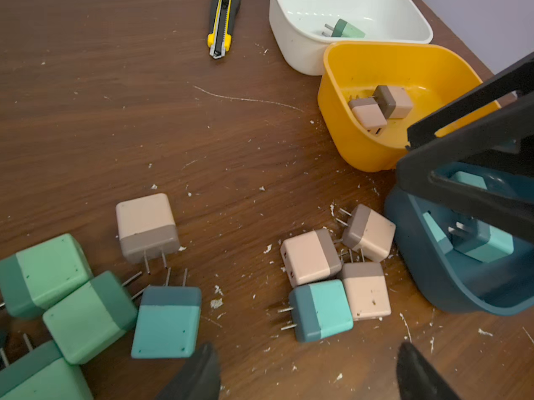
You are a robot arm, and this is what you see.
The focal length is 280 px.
how much to nudge the hand left or right for the blue bin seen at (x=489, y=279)
I need it in millimetres. Roughly is fine. right: 212
Along the approach vector, what's the offset from the TCP to the blue bin in millimetres? Roughly is fine. Number only. 182
